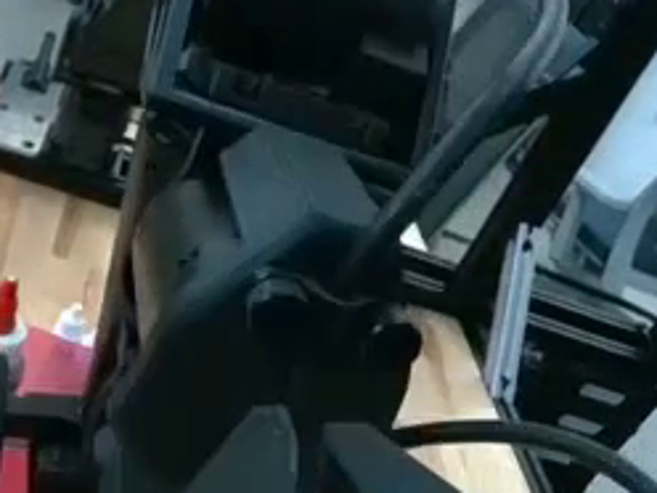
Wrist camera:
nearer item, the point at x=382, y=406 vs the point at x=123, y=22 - the point at x=382, y=406
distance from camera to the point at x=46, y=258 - 58.9 centimeters
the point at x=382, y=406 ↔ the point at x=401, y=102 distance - 8.8 centimeters
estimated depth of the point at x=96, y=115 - 67.3 centimeters
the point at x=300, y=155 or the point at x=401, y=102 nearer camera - the point at x=300, y=155
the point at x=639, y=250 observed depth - 272.3 centimeters
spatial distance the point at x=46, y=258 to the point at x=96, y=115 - 14.1 centimeters
